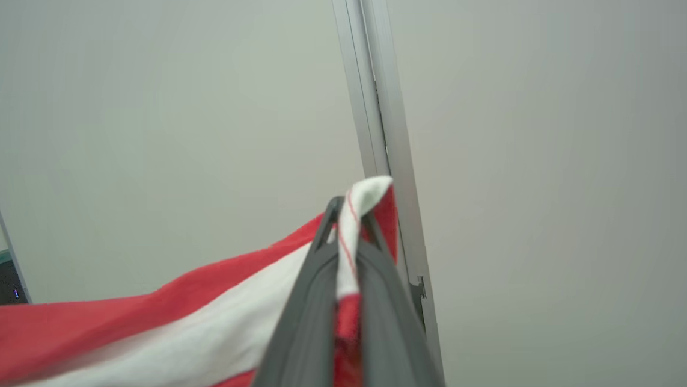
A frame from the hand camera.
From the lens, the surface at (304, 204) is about 0.457 meters away.
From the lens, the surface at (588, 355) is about 0.373 meters away.
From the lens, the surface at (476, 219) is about 0.383 meters away.
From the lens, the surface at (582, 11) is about 0.299 meters away.
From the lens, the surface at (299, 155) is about 0.445 meters away.
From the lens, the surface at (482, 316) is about 0.407 meters away.
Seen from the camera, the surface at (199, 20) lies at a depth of 0.457 meters.
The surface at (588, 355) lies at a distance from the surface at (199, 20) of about 0.746 meters.
